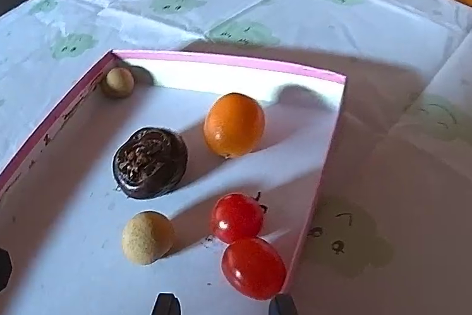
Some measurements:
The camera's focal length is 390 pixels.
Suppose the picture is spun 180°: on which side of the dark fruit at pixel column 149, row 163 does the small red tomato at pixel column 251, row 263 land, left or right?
Left.
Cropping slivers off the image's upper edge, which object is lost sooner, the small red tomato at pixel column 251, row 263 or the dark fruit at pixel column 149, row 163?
The dark fruit.
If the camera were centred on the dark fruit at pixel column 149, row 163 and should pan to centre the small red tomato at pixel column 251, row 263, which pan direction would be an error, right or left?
Left.
